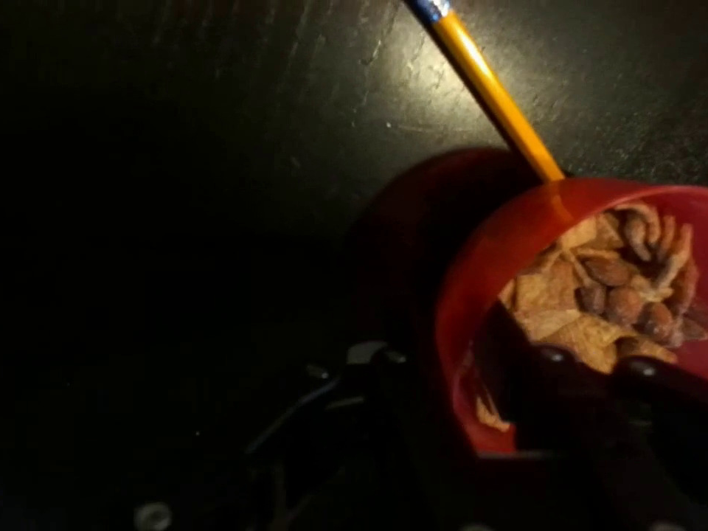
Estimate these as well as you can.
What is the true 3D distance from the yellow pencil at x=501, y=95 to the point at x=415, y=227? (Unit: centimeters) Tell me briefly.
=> About 5.3cm, straight-line.
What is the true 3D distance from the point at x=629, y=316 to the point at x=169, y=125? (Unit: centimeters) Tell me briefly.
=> About 16.1cm, straight-line.
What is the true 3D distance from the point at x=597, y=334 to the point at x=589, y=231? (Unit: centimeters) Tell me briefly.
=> About 4.1cm, straight-line.
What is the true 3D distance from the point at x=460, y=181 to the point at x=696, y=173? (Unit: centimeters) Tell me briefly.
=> About 11.1cm, straight-line.
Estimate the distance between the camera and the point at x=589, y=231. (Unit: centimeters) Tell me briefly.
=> Roughly 17.1cm.
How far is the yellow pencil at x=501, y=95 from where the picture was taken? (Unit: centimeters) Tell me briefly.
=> Somewhere near 18.4cm.
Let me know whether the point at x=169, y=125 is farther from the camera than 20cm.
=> No
